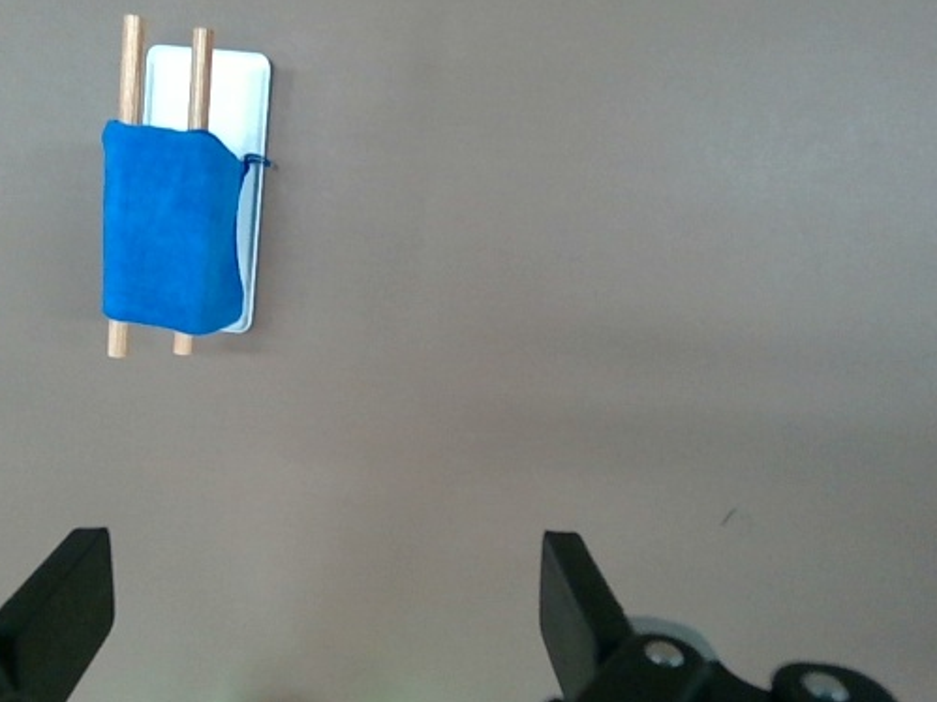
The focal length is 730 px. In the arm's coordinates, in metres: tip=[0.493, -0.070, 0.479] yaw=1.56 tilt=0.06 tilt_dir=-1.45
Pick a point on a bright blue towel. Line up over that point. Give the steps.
Bright blue towel: pixel (171, 181)
Where the gripper would land: (391, 319)
Offset right in the picture: about -0.149 m
Offset up in the picture: about 0.116 m
Picture right, in the arm's axes = (cos(yaw), sin(yaw)) = (cos(1.56), sin(1.56)) = (0.011, 1.000)
Picture up, in the arm's axes = (-sin(yaw), cos(yaw)) = (-1.000, 0.011)
Move = offset right * picture right + offset up * picture up = -0.149 * (0.011, 1.000) + 0.116 * (-1.000, 0.011) = (-0.118, -0.148) m
New position = tip + move = (0.493, -0.070) + (-0.118, -0.148) = (0.375, -0.218) m
Distance to move = sqrt((-0.118)^2 + (-0.148)^2) = 0.189 m
Already lined up (within 0.02 m)? 0.189 >= 0.02, so no
